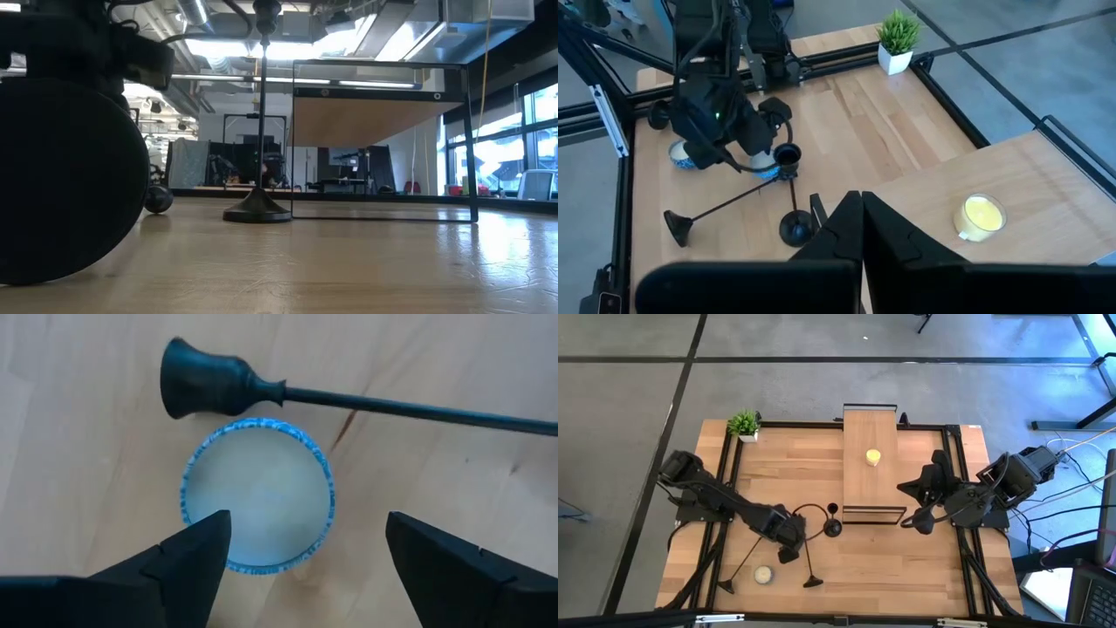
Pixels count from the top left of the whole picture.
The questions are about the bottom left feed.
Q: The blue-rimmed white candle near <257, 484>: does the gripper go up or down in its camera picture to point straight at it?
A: Up.
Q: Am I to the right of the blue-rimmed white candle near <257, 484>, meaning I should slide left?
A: Yes.
